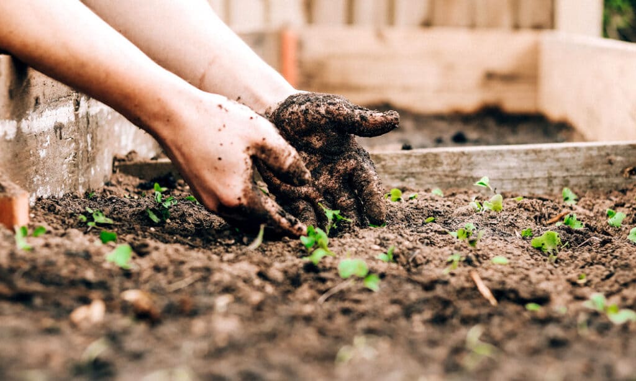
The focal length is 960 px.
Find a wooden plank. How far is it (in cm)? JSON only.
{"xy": [423, 67], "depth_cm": 267.7}
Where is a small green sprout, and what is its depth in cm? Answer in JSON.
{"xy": [359, 272], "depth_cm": 107.6}
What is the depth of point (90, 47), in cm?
118.6
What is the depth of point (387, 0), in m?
2.856
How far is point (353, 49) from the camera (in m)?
2.711
